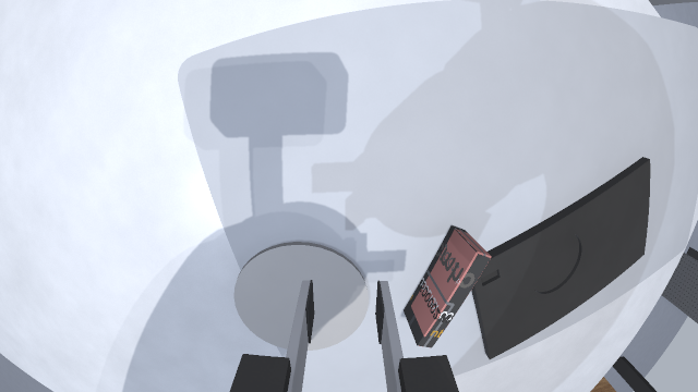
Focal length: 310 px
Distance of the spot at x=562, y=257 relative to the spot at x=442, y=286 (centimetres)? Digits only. 11.5
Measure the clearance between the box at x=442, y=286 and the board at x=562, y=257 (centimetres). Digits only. 1.3
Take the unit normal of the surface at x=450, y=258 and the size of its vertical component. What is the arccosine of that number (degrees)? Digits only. 90
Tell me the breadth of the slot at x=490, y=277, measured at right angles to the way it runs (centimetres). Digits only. 0.8
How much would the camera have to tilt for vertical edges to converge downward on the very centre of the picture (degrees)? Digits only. 19
